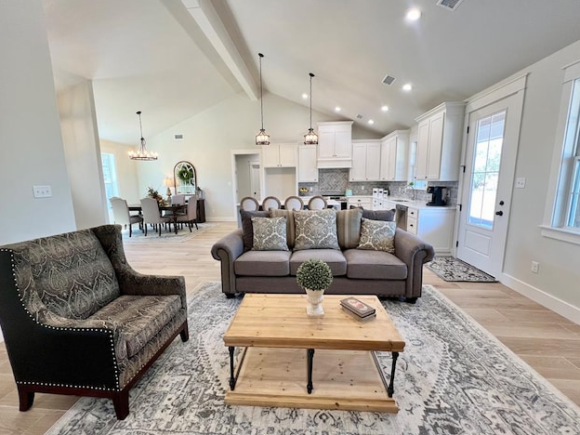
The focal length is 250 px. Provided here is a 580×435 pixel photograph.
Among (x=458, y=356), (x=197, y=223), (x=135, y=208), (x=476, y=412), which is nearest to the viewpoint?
(x=476, y=412)

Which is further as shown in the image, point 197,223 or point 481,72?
point 197,223

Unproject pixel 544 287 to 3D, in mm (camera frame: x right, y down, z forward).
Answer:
(2631, 724, 2618)

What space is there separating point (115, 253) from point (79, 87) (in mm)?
4118

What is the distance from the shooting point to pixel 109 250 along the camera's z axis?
6.70 feet

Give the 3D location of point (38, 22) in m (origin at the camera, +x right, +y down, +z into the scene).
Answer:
(-2.26, -1.75, 2.29)

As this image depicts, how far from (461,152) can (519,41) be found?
5.47 feet

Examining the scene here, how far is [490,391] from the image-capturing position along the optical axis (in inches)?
61.9

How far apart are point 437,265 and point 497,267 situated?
72cm

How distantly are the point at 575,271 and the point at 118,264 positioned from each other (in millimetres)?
3997

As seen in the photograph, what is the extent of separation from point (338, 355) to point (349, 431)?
0.49 metres

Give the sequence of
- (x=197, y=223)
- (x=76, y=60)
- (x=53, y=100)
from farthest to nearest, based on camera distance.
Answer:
(x=197, y=223), (x=76, y=60), (x=53, y=100)

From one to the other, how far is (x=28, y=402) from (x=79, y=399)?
0.81ft

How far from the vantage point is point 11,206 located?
2122mm

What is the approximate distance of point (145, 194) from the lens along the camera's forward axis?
8188 millimetres

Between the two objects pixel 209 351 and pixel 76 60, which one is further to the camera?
pixel 76 60

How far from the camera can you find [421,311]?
8.27ft

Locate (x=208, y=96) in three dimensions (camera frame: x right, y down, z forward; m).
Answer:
(-2.14, -3.19, 6.67)

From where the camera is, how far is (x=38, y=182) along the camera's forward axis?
2313 mm

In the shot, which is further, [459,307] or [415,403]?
[459,307]

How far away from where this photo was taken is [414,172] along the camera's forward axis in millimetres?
5692

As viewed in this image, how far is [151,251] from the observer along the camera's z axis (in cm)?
492

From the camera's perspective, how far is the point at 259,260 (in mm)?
2740
